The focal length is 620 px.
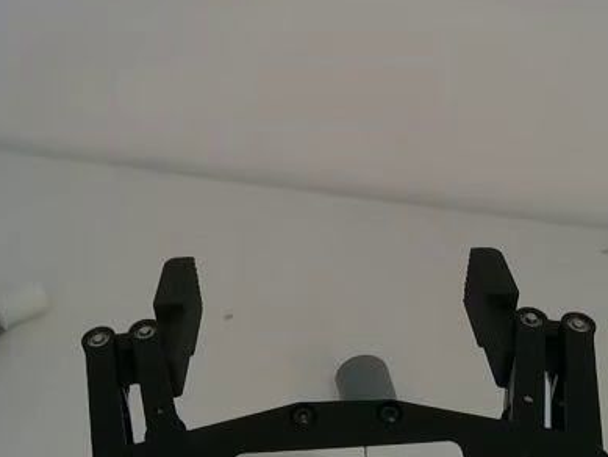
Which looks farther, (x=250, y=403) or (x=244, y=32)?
(x=244, y=32)

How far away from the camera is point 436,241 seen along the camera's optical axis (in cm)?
45.1

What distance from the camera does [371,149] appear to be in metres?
0.49

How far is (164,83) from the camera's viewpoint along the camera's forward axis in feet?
1.60

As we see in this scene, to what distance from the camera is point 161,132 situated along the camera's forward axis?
51.3cm

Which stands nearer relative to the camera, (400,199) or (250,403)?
(250,403)

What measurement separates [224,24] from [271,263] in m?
0.18

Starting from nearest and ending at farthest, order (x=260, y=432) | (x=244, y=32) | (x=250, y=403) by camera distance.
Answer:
(x=260, y=432), (x=250, y=403), (x=244, y=32)

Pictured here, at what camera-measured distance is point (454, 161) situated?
490mm

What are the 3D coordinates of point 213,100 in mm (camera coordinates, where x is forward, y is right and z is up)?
(489, -72, 102)

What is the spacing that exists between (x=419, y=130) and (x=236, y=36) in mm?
158

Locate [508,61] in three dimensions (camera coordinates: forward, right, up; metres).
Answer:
(0.437, 0.148, 0.120)

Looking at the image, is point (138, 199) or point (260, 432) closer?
point (260, 432)

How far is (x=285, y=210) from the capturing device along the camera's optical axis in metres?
0.47

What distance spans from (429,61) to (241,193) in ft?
0.58

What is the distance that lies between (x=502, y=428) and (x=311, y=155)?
1.317ft

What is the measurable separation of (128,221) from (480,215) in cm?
27.4

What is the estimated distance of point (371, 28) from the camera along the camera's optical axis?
1.435ft

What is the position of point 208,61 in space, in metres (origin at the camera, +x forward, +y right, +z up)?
(0.471, -0.073, 0.129)

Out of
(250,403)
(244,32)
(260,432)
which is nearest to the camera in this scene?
(260,432)

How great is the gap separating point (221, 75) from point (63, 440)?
288 mm

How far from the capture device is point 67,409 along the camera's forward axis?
0.31m

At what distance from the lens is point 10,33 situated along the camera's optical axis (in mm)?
478
